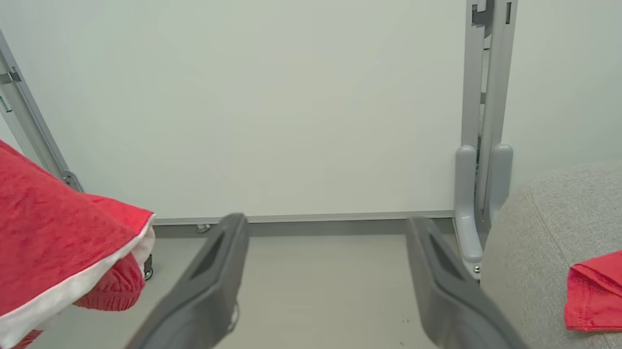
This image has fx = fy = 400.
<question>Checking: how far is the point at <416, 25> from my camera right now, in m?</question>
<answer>0.717 meters or so.</answer>
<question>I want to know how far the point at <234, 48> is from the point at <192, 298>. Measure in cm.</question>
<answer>Somewhere around 76.9 centimeters.</answer>
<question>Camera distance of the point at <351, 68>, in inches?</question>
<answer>Depth: 30.4 inches.</answer>
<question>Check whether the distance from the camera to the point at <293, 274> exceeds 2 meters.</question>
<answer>No.</answer>
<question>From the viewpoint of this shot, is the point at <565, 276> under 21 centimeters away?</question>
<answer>No.</answer>
